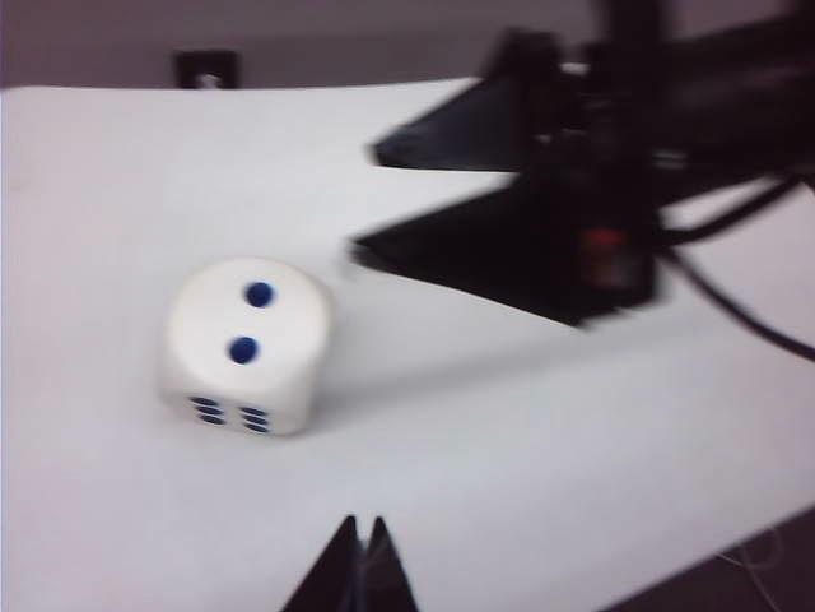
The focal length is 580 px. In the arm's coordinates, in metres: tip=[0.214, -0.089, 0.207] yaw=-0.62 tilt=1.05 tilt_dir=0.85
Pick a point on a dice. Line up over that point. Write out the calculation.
Dice: at (248, 343)
Where the gripper would land: below the image
Error right in the image ≈ -0.048 m
Error up in the image ≈ 0.118 m
Image right, in the arm's axes = (cos(yaw), sin(yaw)) = (cos(-0.62), sin(-0.62)) = (0.814, -0.581)
Image up, in the arm's axes = (-sin(yaw), cos(yaw)) = (0.581, 0.814)
Move = error right × image right + error up × image up = -0.048 × (0.814, -0.581) + 0.118 × (0.581, 0.814) = (0.029, 0.124) m
Goal = tip + move = (0.214, -0.089) + (0.029, 0.124) = (0.243, 0.035) m
Distance to move = √(0.029² + 0.124²) = 0.127 m
Lined up before moving (within 0.02 m)? 0.127 ≥ 0.02, so no
